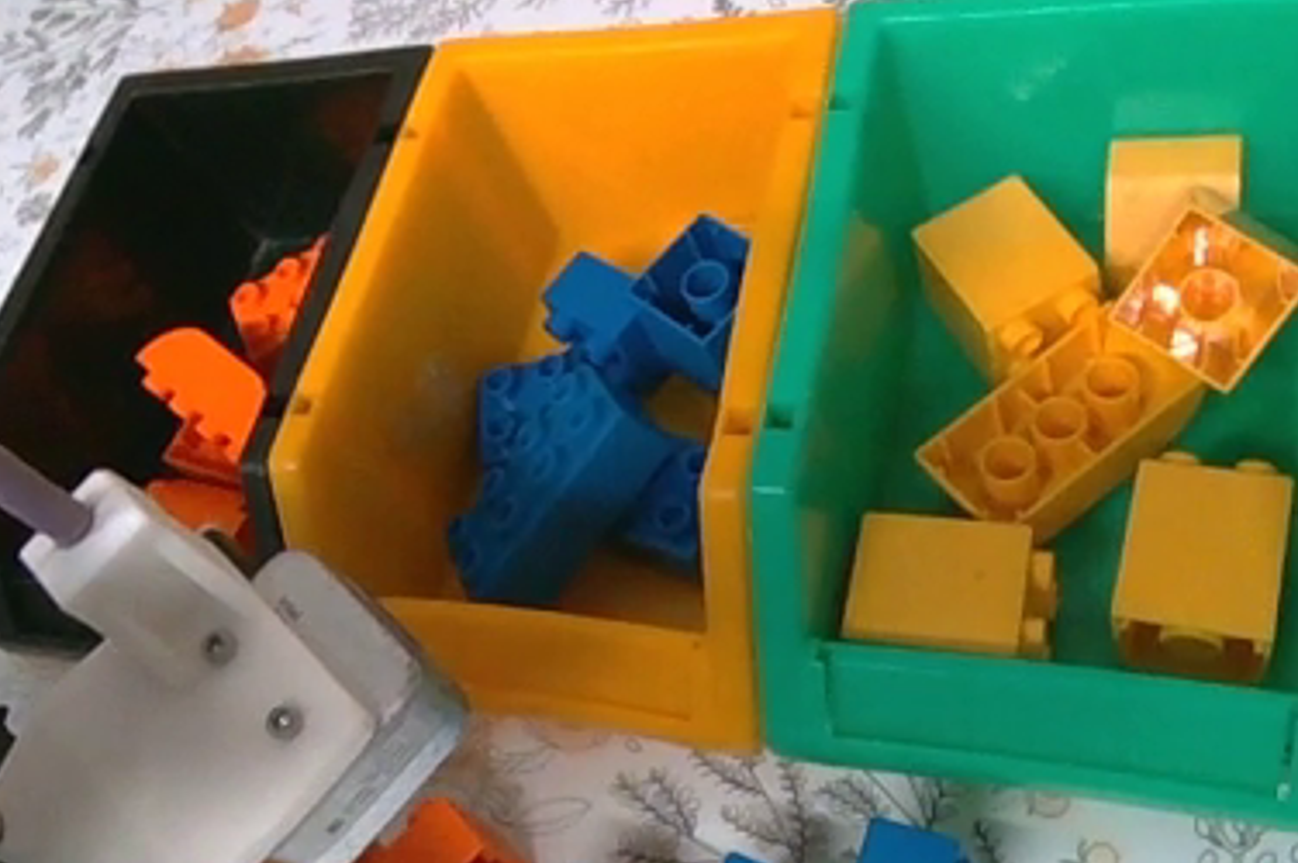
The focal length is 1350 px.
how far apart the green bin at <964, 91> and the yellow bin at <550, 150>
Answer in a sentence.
The distance separating the green bin at <964, 91> and the yellow bin at <550, 150> is roughly 12.3 centimetres.

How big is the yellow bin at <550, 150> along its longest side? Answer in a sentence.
The physical length of the yellow bin at <550, 150> comes to roughly 18.0 centimetres.

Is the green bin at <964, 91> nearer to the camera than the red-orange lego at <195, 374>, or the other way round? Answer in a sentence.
Of the red-orange lego at <195, 374> and the green bin at <964, 91>, nearest the camera position is the green bin.

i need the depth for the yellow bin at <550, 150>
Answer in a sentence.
The distance between the lens and the yellow bin at <550, 150> is 40.0 centimetres.

